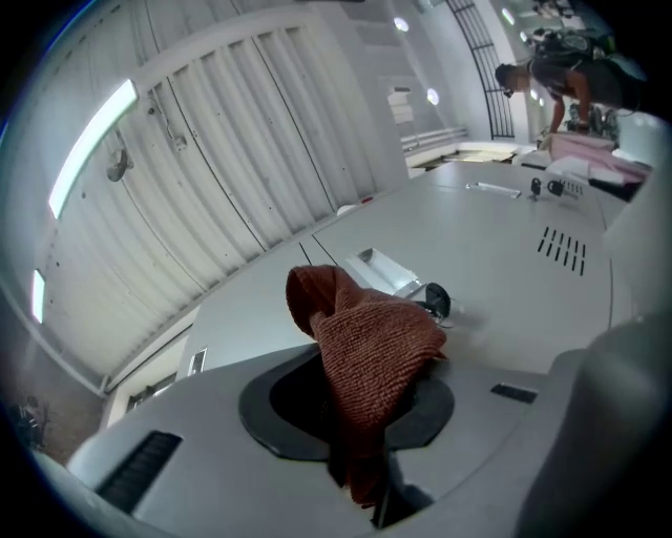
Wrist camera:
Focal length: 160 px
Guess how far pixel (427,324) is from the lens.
About 3.3 in

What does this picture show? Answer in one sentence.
A gripper holds a reddish-brown cloth near grey metal cabinets in a brightly lit room, with a person working in the background.

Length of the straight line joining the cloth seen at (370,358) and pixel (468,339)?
About 3.0 in

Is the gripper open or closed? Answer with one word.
Closed

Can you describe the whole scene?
A wide-angle view from a gripper shows a reddish-brown textured cloth held up in front of grey metal cabinets that have keys in their locks. A corrugated white surface with bright strip lights is on the left. In the upper right, a person in a cap and dark clothing leans over a surface with pink material on it.

